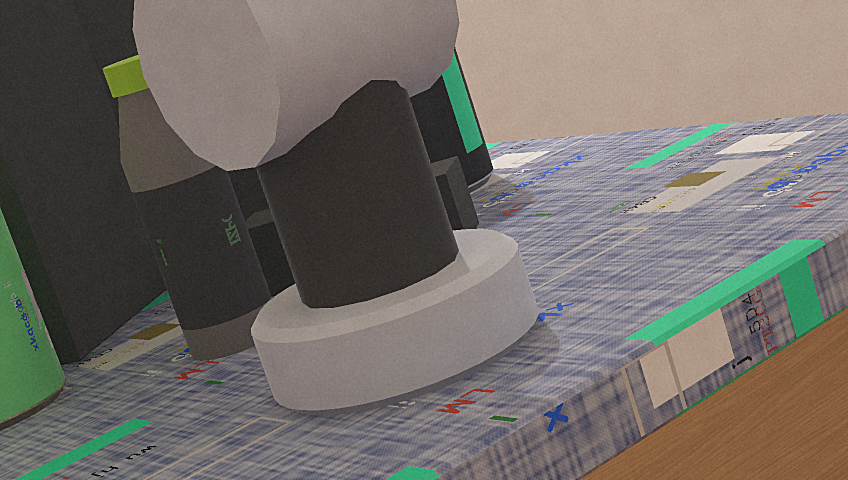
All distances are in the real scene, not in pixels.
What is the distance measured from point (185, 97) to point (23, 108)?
0.24 m

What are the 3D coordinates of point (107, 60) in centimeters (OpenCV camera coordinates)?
(-17.2, -9.8, 92.4)

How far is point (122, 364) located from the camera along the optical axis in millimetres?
800

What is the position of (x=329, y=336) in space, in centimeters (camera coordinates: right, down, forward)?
(-3.4, 3.4, 60.4)

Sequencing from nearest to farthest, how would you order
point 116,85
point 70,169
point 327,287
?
point 327,287 < point 116,85 < point 70,169

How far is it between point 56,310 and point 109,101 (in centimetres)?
15.0

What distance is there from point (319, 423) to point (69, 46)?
351 millimetres

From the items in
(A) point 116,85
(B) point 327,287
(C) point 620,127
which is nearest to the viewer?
(B) point 327,287

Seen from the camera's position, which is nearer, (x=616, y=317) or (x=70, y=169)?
(x=616, y=317)

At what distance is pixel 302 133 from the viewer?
1.975 feet

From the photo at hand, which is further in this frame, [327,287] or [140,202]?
[140,202]

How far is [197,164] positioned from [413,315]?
0.582 ft

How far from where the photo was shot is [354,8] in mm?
596

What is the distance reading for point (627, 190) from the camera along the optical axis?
2.678ft

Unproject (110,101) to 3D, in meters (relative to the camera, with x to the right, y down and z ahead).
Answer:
(-0.171, -0.075, 0.923)

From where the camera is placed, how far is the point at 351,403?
24.02 inches

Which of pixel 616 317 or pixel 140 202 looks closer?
pixel 616 317

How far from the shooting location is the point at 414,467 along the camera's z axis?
541 mm

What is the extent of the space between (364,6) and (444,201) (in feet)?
0.73

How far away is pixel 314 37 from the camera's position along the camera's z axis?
0.58m

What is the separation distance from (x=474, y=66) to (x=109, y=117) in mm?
2706

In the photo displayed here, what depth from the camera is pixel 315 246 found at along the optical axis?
2.037ft

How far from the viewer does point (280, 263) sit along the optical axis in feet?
2.73
